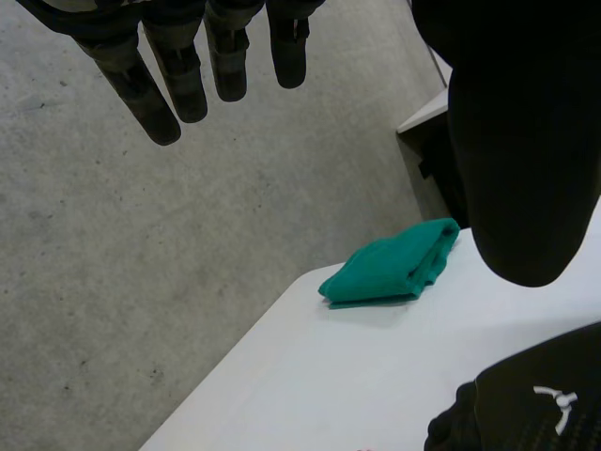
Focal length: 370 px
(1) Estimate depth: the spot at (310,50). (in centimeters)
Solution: Roughly 133.9 cm
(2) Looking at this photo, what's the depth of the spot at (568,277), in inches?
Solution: Roughly 19.0 in
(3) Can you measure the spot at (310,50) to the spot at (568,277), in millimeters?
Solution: Roughly 1161 mm
